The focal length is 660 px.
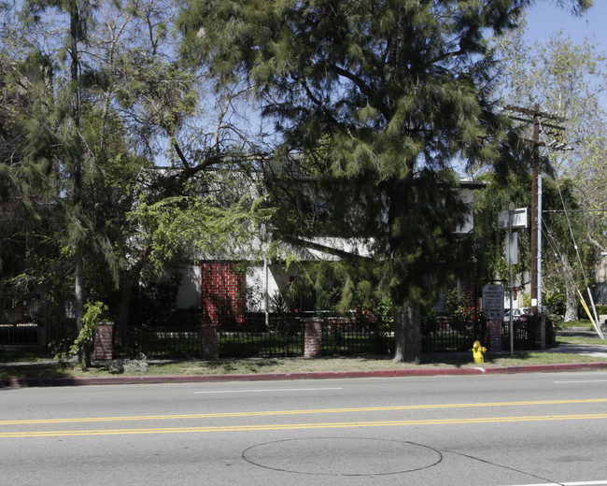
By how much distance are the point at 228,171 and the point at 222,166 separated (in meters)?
0.19

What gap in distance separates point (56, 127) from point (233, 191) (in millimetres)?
4675

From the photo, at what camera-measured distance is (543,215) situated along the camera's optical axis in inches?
1362

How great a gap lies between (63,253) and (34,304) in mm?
4681

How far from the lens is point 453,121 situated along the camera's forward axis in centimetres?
1612

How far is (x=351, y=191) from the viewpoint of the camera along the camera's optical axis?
16.9 meters

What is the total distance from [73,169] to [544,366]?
13.0 meters

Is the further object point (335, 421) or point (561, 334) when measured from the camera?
point (561, 334)

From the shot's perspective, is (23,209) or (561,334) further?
(561,334)

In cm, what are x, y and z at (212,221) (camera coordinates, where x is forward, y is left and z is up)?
(1571, 216, 50)

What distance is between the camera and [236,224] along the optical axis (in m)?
16.0

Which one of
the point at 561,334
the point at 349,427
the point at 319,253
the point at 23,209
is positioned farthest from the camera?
the point at 561,334

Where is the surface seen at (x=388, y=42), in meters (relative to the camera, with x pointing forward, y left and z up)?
(17.00, -2.19, 5.13)

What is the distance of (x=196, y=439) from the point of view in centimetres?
824

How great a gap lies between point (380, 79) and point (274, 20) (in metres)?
3.17

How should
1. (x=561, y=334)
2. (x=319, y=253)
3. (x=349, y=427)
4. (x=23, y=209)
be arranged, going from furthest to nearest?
1. (x=561, y=334)
2. (x=319, y=253)
3. (x=23, y=209)
4. (x=349, y=427)

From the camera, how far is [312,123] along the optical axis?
16.6 meters

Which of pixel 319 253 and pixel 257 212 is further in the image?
pixel 319 253

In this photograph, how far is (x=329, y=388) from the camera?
13.9 metres

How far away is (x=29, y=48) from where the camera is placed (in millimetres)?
16016

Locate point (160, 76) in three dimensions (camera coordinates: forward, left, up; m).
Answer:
(16.48, 3.56, 4.14)

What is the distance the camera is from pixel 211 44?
16375 mm

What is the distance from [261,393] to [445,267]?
20.6 ft
